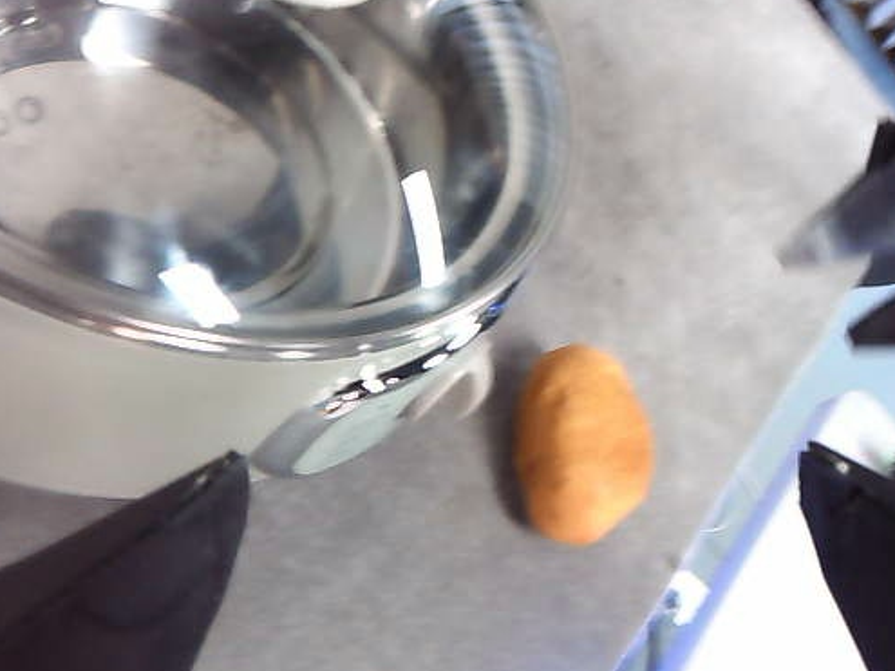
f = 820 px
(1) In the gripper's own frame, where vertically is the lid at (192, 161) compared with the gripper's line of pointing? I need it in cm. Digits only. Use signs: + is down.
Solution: -1.0
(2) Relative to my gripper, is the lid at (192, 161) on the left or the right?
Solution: left
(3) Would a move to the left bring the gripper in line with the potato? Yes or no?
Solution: No.
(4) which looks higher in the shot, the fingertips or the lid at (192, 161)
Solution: The lid at (192, 161).
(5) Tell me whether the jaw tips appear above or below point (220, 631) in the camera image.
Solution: Above.
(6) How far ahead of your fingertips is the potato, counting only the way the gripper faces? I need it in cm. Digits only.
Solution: 21.7
